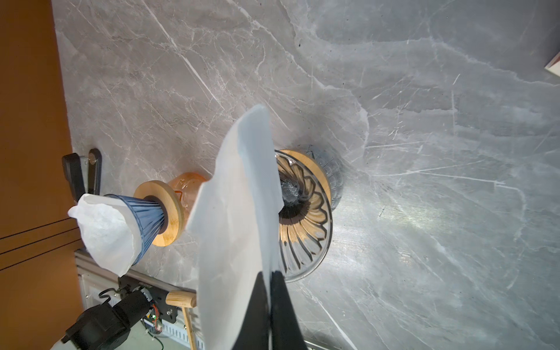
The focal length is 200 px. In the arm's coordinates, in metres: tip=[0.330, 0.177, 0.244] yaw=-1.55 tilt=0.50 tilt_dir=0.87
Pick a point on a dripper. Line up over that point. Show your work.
Dripper: pixel (302, 218)
Spot straight below the gripper: (313, 207)
Gap right in the picture: about -0.011 m
Gap up in the picture: about -0.013 m
Picture right, in the arm's axes = (cos(yaw), sin(yaw)) = (cos(-1.55), sin(-1.55)) = (0.021, -1.000)
Picture up, in the arm's axes = (-sin(yaw), cos(yaw)) = (1.000, 0.021)
Move = gap right * picture right + gap up * picture up = -0.011 * (0.021, -1.000) + (-0.013) * (1.000, 0.021) = (-0.013, 0.011) m
Goal = tip + move = (0.330, 0.177) + (-0.013, 0.011) = (0.317, 0.188) m
Distance to move = sqrt((-0.013)^2 + 0.011^2) = 0.017 m
Lined up already (within 0.02 m)? 0.017 < 0.02, so yes
